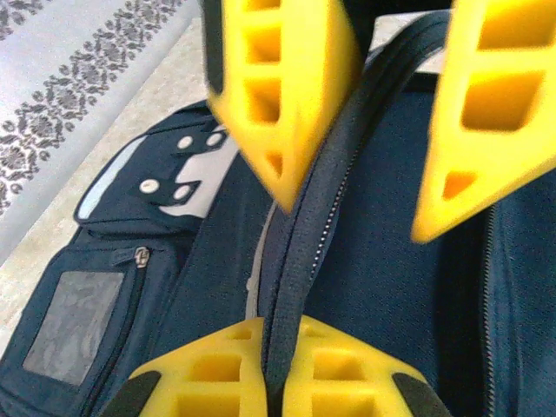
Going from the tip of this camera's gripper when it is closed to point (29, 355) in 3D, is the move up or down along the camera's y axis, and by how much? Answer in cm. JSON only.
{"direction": "down", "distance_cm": 6.7}

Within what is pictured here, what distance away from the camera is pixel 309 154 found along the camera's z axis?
0.079 metres

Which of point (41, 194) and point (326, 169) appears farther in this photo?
point (41, 194)

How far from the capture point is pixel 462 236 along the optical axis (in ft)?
0.508

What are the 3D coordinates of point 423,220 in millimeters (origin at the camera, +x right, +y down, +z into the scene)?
(31, 2, 69)

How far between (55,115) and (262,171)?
0.530 m

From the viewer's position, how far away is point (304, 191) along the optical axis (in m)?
0.071

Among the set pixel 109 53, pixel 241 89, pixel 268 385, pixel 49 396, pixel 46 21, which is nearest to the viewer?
pixel 268 385

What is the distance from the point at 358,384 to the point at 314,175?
1.54 inches

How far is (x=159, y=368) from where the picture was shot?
65 mm

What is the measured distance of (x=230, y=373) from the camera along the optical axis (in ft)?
0.239

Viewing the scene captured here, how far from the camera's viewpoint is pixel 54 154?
0.495 meters

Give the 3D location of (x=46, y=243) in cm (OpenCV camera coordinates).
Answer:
(-29.1, 4.2, 43.5)

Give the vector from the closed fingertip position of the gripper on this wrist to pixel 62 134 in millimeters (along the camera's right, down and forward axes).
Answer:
(-313, -149, 410)

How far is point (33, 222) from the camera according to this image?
18.78 inches

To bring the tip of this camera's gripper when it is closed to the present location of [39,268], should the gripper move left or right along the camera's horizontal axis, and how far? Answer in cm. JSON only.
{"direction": "left", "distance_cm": 28.5}

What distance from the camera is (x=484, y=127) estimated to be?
0.229 ft

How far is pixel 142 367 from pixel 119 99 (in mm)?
609

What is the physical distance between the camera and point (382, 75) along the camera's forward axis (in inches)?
2.80

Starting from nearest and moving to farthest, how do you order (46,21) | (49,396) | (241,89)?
(241,89) < (49,396) < (46,21)

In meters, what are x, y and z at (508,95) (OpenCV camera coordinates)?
(0.042, -0.021, 0.060)

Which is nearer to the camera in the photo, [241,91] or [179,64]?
[241,91]

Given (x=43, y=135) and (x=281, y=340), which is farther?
(x=43, y=135)

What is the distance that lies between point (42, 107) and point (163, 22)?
0.994 feet

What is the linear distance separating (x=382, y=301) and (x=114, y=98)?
57.4 cm

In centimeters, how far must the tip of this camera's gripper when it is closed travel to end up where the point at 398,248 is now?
9.5
